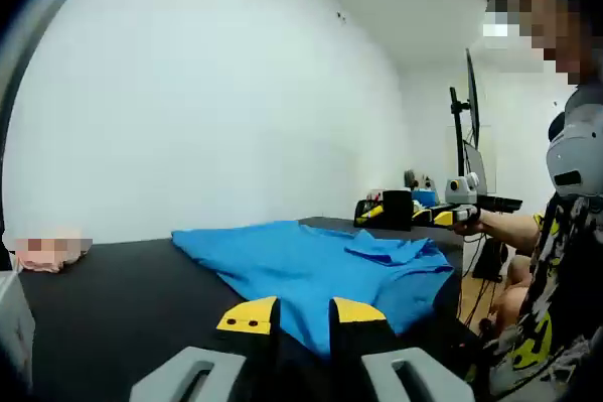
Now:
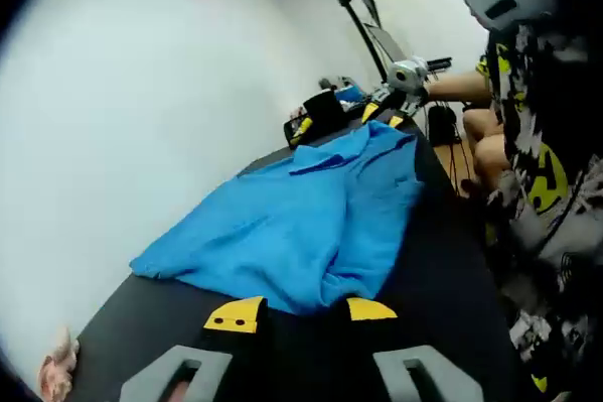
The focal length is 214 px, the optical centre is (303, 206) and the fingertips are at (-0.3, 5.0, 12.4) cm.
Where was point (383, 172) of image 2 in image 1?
[413, 286]
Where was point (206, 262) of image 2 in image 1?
[250, 278]
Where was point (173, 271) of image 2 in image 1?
[219, 268]
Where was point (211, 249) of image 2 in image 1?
[259, 272]
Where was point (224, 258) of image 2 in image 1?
[266, 284]
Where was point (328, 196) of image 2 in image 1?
[364, 285]
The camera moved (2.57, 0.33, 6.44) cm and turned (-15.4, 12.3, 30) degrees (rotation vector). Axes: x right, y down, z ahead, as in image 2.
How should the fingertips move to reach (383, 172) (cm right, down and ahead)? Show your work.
Match in image 1: (413, 286)
Lens distortion: too large to triangulate
Depth ≈ 24.3 cm
Right of the camera ≈ 9.6 cm
Down from the camera ≈ -4.0 cm
Offset = (right, down, depth) - fingertips = (9.6, -4.0, 24.3) - (-0.3, 5.0, 12.4) = (9.9, -9.0, 11.9) cm
Between the fingers? no
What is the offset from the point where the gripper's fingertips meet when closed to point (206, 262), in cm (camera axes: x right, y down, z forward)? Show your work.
Match in image 1: (250, 278)
Lens distortion: too large to triangulate
Depth ≈ 24.4 cm
Right of the camera ≈ -12.1 cm
Down from the camera ≈ 7.1 cm
Offset = (right, down, depth) - fingertips = (-12.1, 7.1, 24.4) - (-0.3, 5.0, 12.4) = (-11.8, 2.1, 12.0) cm
Between the fingers? no
